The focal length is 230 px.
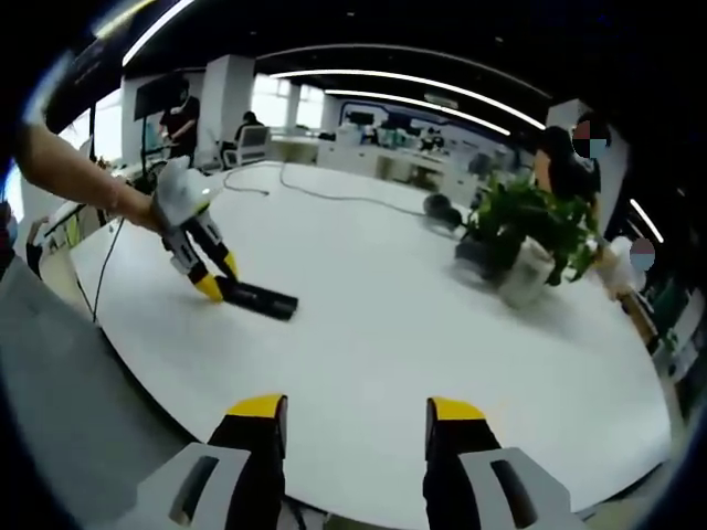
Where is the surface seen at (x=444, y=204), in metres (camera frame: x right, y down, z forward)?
(0.298, -0.262, 0.694)

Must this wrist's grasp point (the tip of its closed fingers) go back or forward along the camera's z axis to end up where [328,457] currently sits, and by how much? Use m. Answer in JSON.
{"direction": "forward", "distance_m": 0.051}

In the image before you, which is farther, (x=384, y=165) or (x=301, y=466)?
(x=384, y=165)

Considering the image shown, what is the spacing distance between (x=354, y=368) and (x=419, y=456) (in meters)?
0.13

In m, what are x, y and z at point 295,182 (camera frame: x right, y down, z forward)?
(-0.225, -0.397, 0.830)

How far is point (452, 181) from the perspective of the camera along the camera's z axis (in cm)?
223.7

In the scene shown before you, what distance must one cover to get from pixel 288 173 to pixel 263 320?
0.86 m

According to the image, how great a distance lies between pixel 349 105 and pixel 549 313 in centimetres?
552.9

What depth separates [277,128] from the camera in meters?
3.64

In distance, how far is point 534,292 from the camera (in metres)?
0.36

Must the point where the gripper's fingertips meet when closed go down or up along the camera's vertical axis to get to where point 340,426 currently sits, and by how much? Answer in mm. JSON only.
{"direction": "down", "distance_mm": 89}

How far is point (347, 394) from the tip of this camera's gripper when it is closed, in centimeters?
13.0

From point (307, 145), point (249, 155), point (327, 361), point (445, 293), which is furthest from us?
point (307, 145)

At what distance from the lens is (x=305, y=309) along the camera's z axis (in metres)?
0.33

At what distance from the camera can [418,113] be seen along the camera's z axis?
3819mm

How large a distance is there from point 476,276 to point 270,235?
47.0 centimetres

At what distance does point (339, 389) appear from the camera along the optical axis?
0.794 ft

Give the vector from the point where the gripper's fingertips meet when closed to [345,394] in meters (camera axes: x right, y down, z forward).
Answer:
(-0.020, 0.066, 0.110)

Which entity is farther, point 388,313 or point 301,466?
point 388,313

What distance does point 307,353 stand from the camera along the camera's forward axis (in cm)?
27.2

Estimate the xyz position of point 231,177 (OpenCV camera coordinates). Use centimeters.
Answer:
(-53.0, -46.7, 84.0)

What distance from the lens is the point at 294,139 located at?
2.69 metres

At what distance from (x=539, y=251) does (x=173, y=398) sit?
59.5 cm

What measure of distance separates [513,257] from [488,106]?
488.5 centimetres

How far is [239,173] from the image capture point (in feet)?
2.93

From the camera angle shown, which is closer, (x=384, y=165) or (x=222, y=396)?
(x=222, y=396)

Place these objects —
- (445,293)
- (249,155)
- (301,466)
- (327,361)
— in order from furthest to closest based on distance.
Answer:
(249,155) > (445,293) > (327,361) > (301,466)
